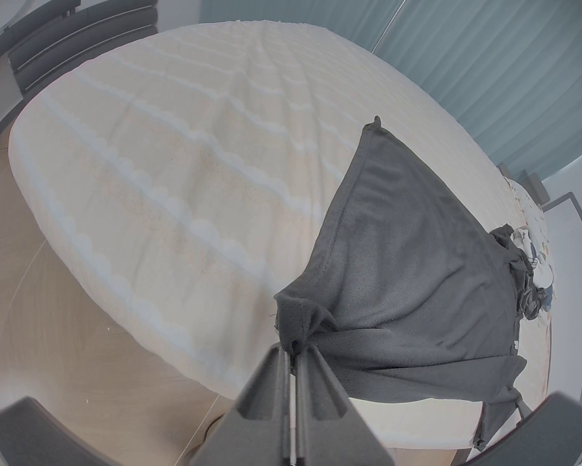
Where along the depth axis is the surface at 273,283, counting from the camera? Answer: 0.147 metres
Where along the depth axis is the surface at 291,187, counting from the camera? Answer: 0.191 metres
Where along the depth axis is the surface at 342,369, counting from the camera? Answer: 0.126 metres
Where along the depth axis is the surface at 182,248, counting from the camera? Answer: 0.135 metres
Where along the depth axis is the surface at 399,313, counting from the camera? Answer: 0.154 metres
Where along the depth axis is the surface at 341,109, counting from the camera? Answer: 0.301 metres
